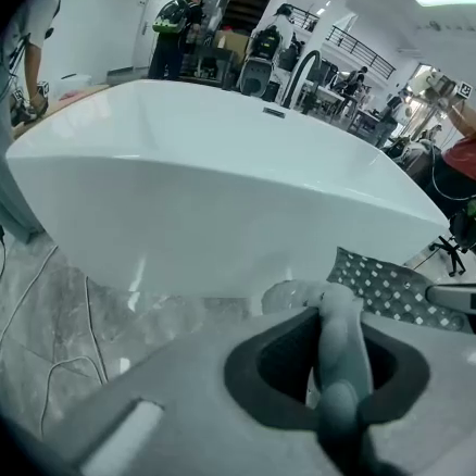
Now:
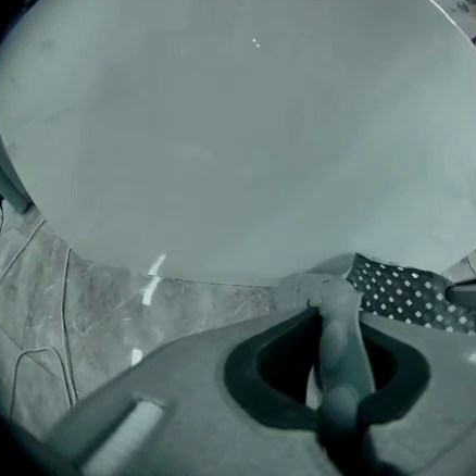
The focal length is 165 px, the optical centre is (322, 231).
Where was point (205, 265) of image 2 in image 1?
[201, 284]
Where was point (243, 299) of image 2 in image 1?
[226, 304]
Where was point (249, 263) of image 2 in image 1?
[228, 282]
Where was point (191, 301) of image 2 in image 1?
[191, 307]
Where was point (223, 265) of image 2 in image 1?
[212, 284]
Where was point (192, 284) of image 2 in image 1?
[191, 296]
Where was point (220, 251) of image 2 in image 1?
[210, 276]
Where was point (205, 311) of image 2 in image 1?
[201, 313]
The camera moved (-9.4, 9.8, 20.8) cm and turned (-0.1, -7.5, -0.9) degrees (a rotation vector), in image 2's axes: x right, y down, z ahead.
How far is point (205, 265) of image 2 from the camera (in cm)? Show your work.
In image 1: (201, 284)
Lens distortion: too large to triangulate
Depth by eye ≈ 30.1 cm
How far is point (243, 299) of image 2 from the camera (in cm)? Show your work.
In image 1: (226, 304)
Lens distortion: too large to triangulate
Depth by eye ≈ 35.8 cm
